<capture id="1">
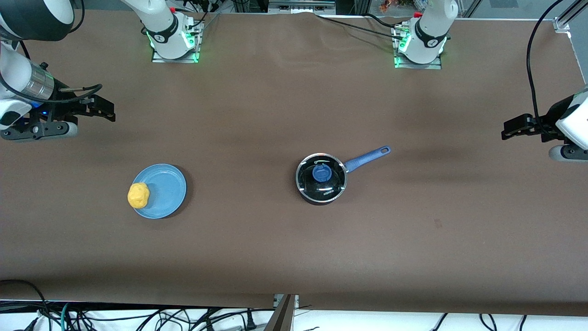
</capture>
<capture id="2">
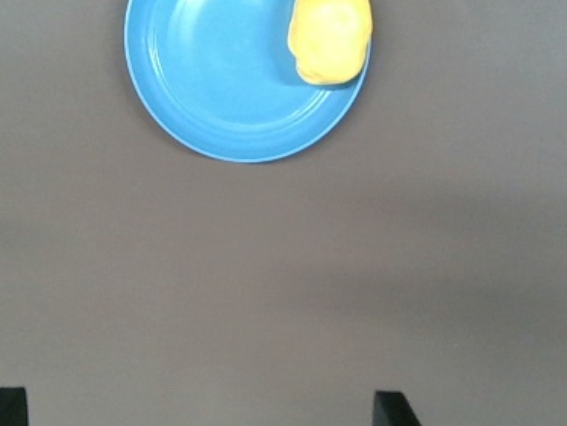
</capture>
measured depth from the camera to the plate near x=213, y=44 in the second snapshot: 19.1 inches
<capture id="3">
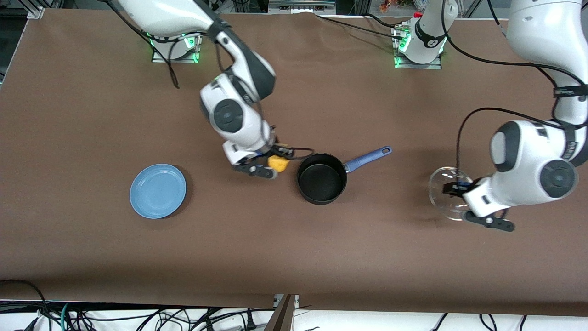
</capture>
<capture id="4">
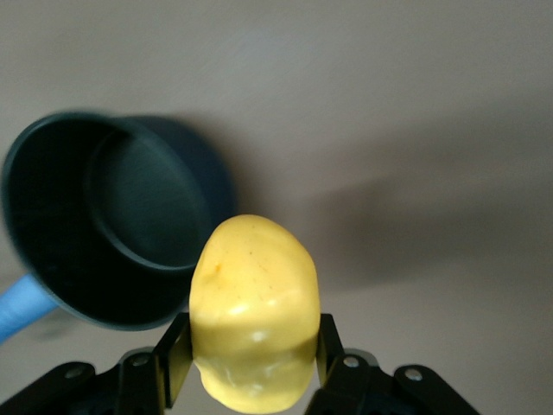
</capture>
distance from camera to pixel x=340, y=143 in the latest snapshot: 10.8 inches
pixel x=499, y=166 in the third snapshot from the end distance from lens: 20.9 inches
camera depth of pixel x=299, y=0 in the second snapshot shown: 17.5 inches
